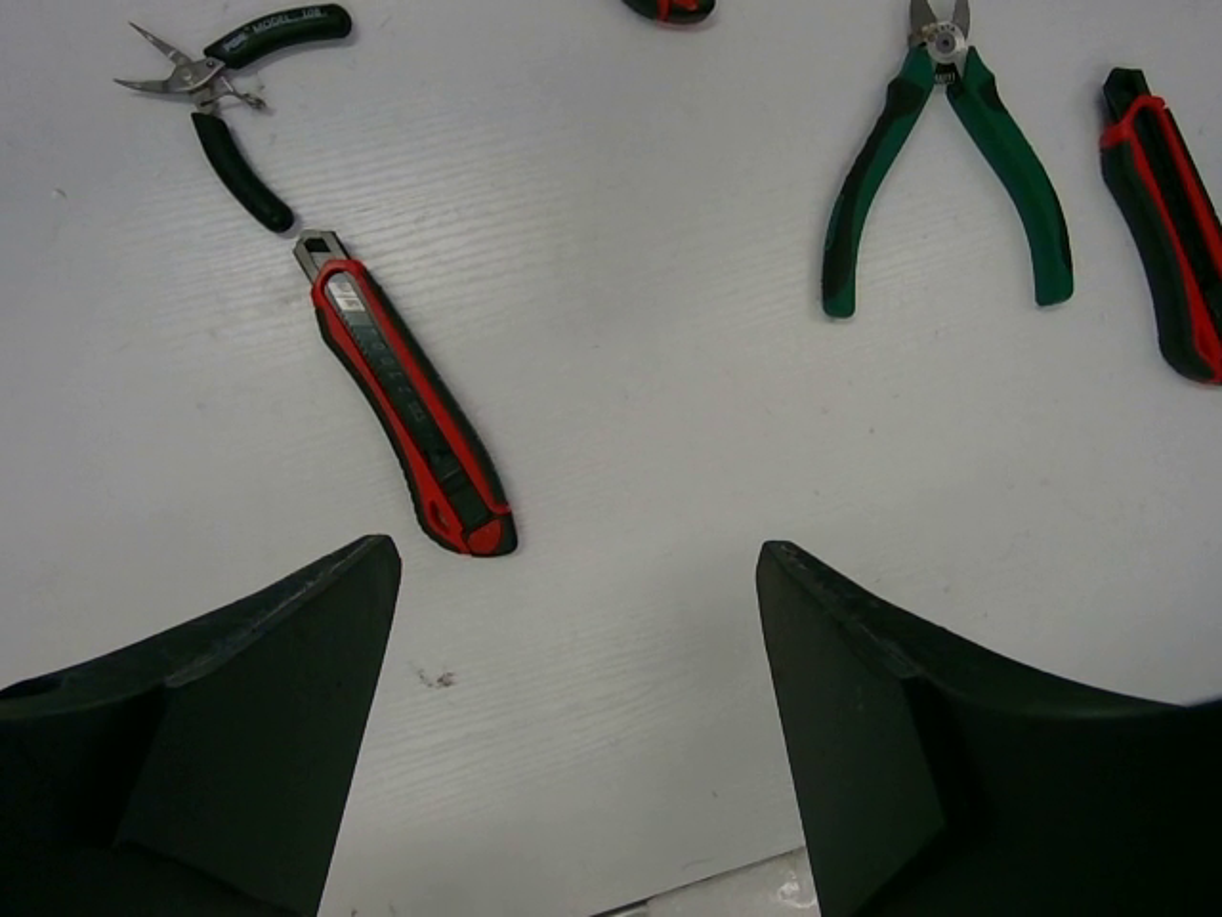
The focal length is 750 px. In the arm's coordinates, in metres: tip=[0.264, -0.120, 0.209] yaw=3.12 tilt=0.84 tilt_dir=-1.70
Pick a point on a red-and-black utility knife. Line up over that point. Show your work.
Red-and-black utility knife: pixel (461, 501)
Spot straight below the gripper: (544, 486)
Error right in the picture ~ -0.036 m
Error up in the picture ~ -0.006 m
Picture right, in the arm's axes = (cos(yaw), sin(yaw)) = (cos(3.12), sin(3.12)) = (-1.000, 0.022)
Picture up, in the arm's axes = (-sin(yaw), cos(yaw)) = (-0.022, -1.000)
Move = error right * picture right + error up * picture up = -0.036 * (-1.000, 0.022) + (-0.006) * (-0.022, -1.000) = (0.036, 0.005) m
New position = tip + move = (0.264, -0.120) + (0.036, 0.005) = (0.300, -0.115) m
Length of the move = sqrt(0.036**2 + 0.005**2) = 0.036 m
Already lined up (within 0.02 m)? 0.036 >= 0.02, so no
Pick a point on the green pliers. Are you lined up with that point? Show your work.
Green pliers: pixel (940, 58)
Spot straight below the gripper: (544, 486)
Error right in the picture ~ 0.174 m
Error up in the picture ~ 0.191 m
Picture right, in the arm's axes = (cos(yaw), sin(yaw)) = (cos(3.12), sin(3.12)) = (-1.000, 0.022)
Picture up, in the arm's axes = (-sin(yaw), cos(yaw)) = (-0.022, -1.000)
Move = error right * picture right + error up * picture up = 0.174 * (-1.000, 0.022) + 0.191 * (-0.022, -1.000) = (-0.178, -0.187) m
New position = tip + move = (0.264, -0.120) + (-0.178, -0.187) = (0.086, -0.307) m
Length of the move = sqrt((-0.178)**2 + (-0.187)**2) = 0.258 m
Lined up (within 0.02 m)? 0.258 >= 0.02, so no
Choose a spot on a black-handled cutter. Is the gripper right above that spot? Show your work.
Black-handled cutter: pixel (201, 77)
Spot straight below the gripper: (544, 486)
Error right in the picture ~ -0.143 m
Error up in the picture ~ 0.172 m
Picture right, in the arm's axes = (cos(yaw), sin(yaw)) = (cos(3.12), sin(3.12)) = (-1.000, 0.022)
Picture up, in the arm's axes = (-sin(yaw), cos(yaw)) = (-0.022, -1.000)
Move = error right * picture right + error up * picture up = -0.143 * (-1.000, 0.022) + 0.172 * (-0.022, -1.000) = (0.139, -0.175) m
New position = tip + move = (0.264, -0.120) + (0.139, -0.175) = (0.403, -0.295) m
Length of the move = sqrt(0.139**2 + (-0.175)**2) = 0.223 m
Lined up (within 0.02 m)? 0.223 >= 0.02, so no
